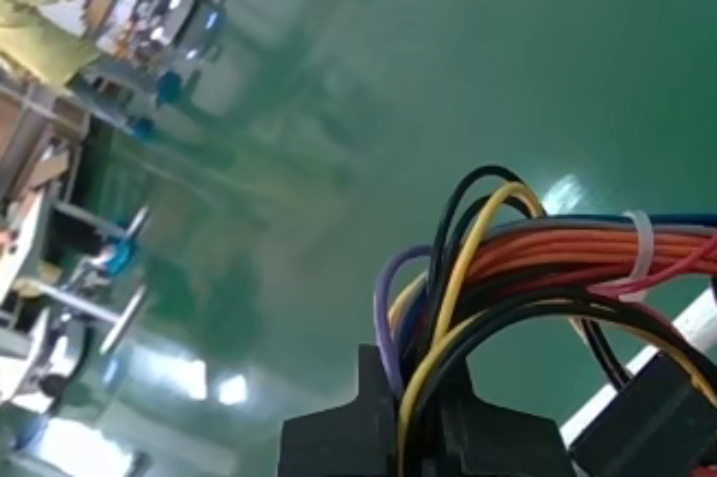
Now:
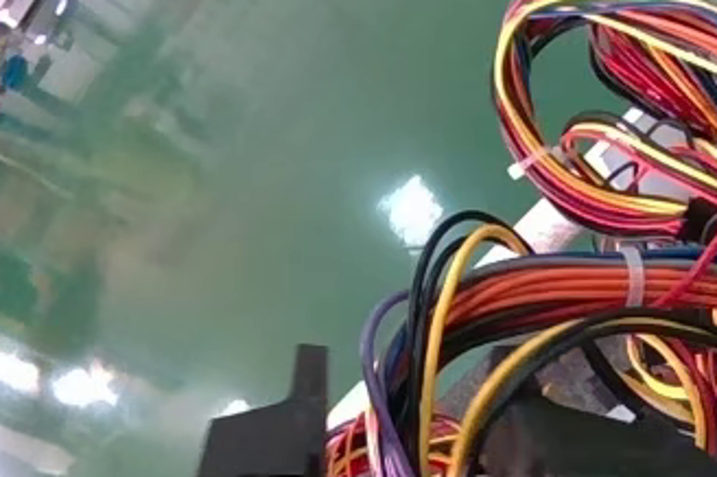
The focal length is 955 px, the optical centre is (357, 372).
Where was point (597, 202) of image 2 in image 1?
out of view
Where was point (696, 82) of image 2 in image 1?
out of view
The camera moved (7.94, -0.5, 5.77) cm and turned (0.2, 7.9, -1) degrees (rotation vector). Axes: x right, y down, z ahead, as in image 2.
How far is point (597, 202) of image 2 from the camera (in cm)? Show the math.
Match in image 1: out of view, so can't triangulate
Depth by eye ≈ 29.5 cm
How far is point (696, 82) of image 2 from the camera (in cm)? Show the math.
Match in image 1: out of view, so can't triangulate
Depth by eye ≈ 28.9 cm
